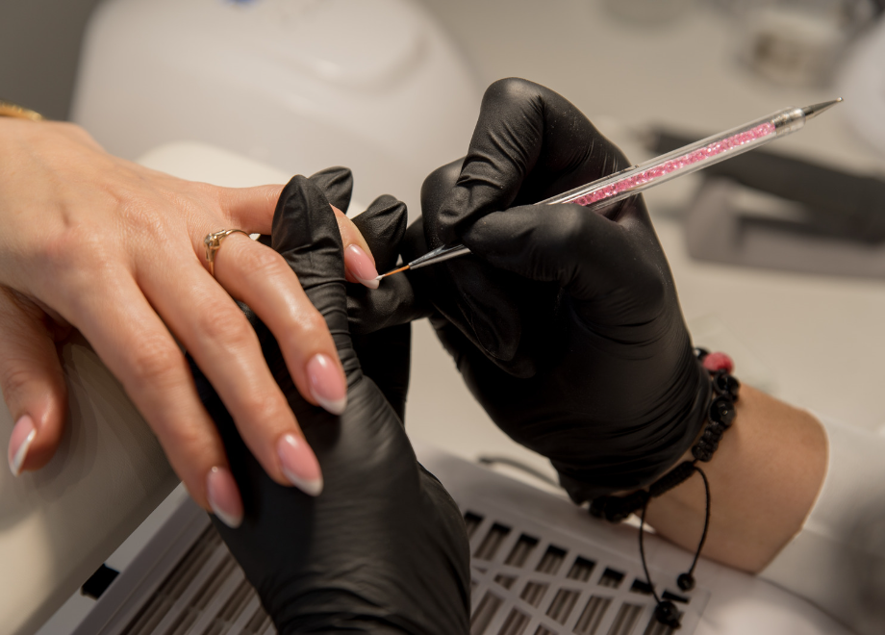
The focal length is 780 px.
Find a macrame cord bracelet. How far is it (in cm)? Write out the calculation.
Location: (680, 475)
Edge pixels: (655, 616), (726, 356)
Size in the image = √((726 - 655)² + (616 - 356)²) = 270 px
True size ≈ 10.4 cm
Distance = focal length × true size / size in the image = 780 × 10.4 / 270 = 30.0 cm
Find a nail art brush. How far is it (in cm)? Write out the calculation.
Location: (664, 170)
Edge pixels: (375, 278), (841, 101)
Size in the image = √((841 - 375)² + (278 - 101)²) = 498 px
True size ≈ 16.4 cm
Distance = focal length × true size / size in the image = 780 × 16.4 / 498 = 25.7 cm
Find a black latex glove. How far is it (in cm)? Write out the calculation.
Location: (559, 298)
Edge pixels: (487, 90), (637, 486)
Size in the image = √((637 - 487)² + (486 - 90)²) = 423 px
True size ≈ 15.2 cm
Distance = focal length × true size / size in the image = 780 × 15.2 / 423 = 28.0 cm
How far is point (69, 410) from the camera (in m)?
0.244
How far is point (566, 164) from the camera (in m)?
0.291
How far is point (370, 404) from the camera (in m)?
0.241
